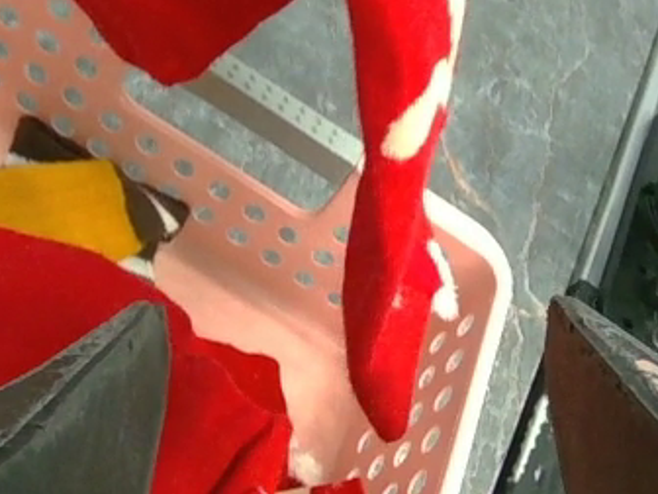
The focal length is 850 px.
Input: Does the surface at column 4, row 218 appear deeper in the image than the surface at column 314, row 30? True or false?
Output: False
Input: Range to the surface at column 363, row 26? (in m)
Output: 0.128
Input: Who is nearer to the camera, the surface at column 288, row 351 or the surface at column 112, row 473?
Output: surface at column 112, row 473
